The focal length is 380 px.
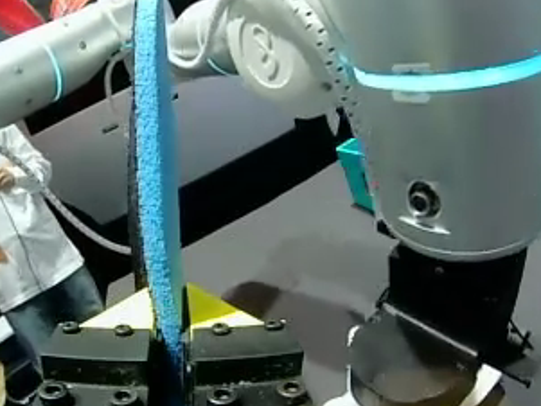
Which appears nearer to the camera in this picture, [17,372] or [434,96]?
[434,96]

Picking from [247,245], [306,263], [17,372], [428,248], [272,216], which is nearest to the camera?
[428,248]

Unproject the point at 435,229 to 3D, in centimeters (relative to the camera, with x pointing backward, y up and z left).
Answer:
(-14.1, -1.2, -6.6)

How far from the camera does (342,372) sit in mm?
473

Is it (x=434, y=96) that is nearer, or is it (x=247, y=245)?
(x=434, y=96)

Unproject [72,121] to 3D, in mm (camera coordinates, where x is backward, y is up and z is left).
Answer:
(-2255, 536, 1308)

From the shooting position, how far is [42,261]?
1.197 meters

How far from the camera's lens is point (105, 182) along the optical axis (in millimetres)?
2439

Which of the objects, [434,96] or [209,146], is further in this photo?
[209,146]

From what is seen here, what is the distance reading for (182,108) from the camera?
2.522 meters

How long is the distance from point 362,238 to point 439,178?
2.063 feet

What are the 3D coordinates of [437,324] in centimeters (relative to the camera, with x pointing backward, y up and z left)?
(-17.8, -6.4, -8.9)

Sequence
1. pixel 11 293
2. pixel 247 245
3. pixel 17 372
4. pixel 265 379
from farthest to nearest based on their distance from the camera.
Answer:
pixel 17 372
pixel 11 293
pixel 247 245
pixel 265 379

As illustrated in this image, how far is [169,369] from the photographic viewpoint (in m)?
0.090

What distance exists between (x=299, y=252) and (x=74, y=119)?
210.1 cm

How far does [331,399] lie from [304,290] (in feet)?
0.945

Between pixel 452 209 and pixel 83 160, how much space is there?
2585 millimetres

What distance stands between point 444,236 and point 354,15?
8.8 centimetres

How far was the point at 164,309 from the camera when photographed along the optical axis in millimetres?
90

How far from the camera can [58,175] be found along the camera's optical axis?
7.500 ft

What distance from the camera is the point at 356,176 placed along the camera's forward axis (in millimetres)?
793

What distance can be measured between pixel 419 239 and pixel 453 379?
0.076 meters

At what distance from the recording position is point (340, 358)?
0.497 metres
